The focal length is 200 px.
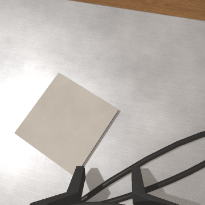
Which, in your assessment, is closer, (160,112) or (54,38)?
(160,112)

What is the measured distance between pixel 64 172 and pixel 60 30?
0.412 feet

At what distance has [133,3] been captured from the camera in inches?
42.35

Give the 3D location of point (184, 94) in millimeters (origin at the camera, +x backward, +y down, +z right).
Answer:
(-163, -7, 68)

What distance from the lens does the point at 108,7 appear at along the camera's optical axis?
191 mm

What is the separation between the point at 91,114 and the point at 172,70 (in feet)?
0.255

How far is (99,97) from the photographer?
0.173m

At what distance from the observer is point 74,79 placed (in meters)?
0.180

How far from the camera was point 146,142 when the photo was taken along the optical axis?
159mm

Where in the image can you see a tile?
(67, 123)

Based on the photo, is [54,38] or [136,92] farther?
[54,38]

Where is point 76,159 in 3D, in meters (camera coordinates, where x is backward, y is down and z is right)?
(-0.161, 0.045, -0.020)

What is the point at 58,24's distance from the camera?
195 mm

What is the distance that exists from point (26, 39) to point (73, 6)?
5.5 centimetres

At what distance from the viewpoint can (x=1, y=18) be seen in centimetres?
20.5

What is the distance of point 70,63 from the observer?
184 millimetres

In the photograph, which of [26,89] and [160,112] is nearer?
[160,112]

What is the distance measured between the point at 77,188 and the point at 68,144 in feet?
0.134
